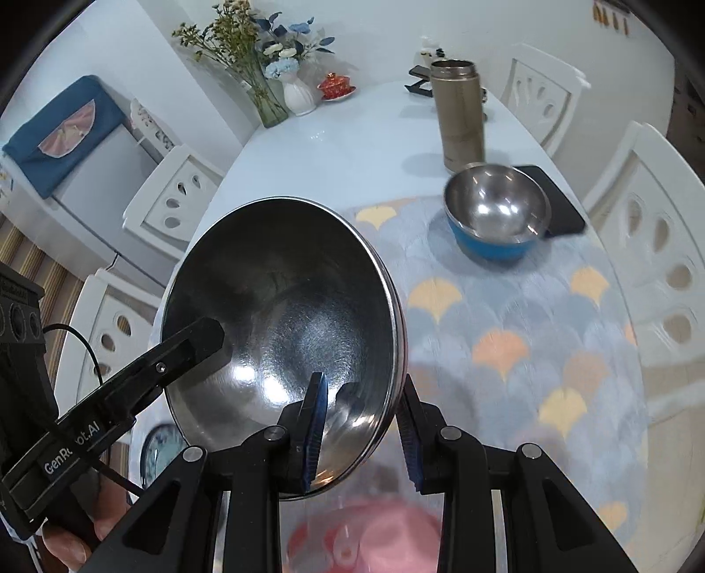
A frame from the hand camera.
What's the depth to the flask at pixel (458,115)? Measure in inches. 10.6 inches
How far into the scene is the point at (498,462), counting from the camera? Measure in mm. 64 millimeters
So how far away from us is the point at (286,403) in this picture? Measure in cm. 14.2 centimeters
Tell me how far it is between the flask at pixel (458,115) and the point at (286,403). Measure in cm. 37.8 centimeters
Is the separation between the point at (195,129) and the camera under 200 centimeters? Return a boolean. true
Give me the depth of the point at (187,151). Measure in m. 0.620 meters
